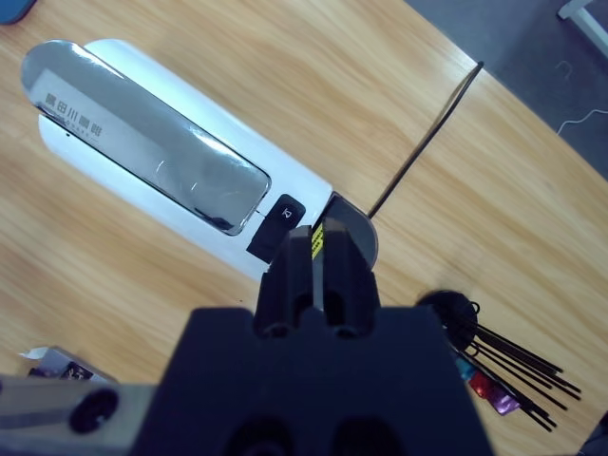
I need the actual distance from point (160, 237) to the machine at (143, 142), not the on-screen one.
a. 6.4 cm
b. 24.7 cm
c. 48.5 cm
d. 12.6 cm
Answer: b
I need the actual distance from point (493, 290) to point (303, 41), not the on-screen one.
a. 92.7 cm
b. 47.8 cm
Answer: b
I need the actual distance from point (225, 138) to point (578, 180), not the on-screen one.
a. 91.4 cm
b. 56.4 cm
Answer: b
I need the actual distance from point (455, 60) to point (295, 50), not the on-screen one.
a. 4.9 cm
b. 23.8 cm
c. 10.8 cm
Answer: b
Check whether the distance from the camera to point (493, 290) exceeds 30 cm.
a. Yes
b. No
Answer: a
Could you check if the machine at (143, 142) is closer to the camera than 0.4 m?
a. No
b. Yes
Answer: b
